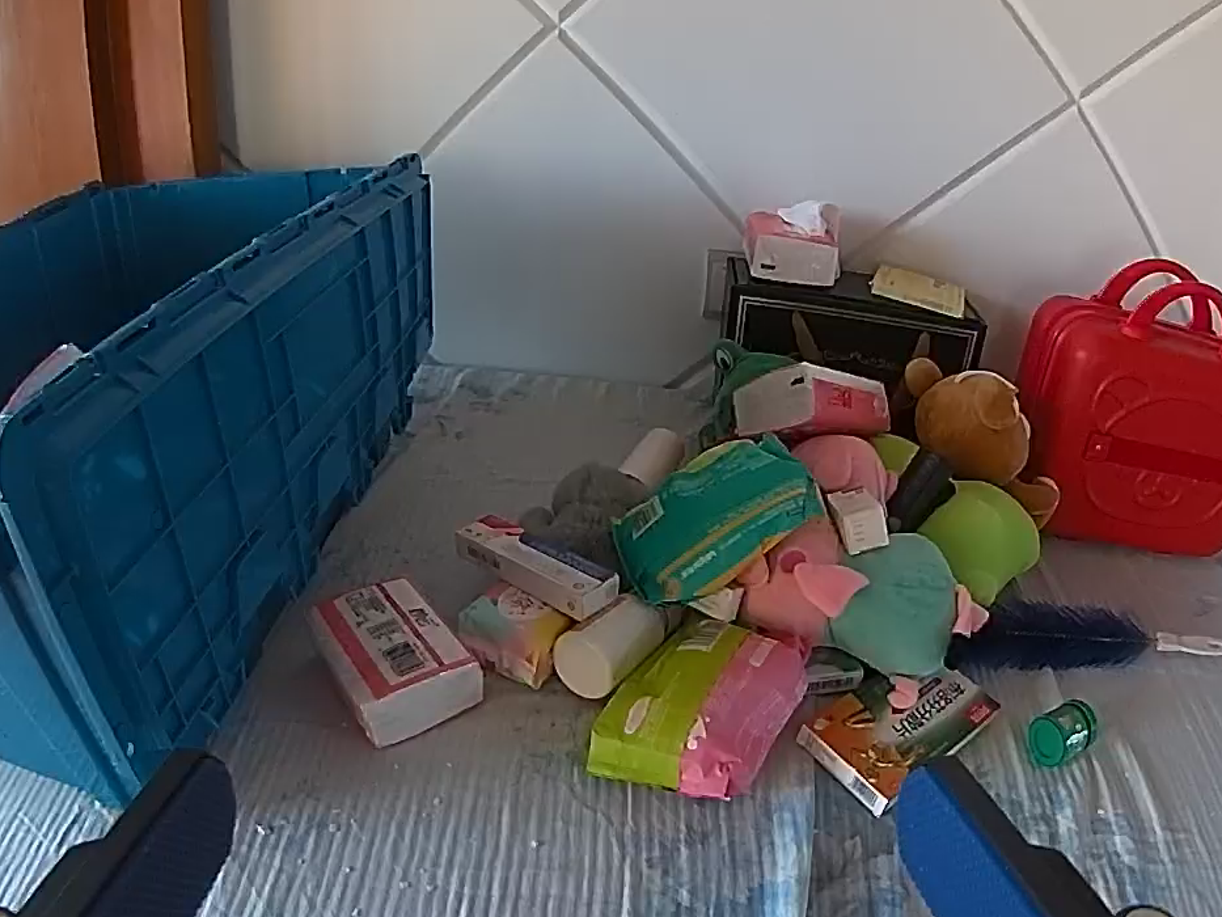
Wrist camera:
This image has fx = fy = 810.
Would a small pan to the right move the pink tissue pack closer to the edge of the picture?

Yes.

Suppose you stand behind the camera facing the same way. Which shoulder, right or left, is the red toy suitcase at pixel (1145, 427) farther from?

Left.

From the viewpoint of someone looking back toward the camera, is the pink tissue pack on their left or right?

Right.

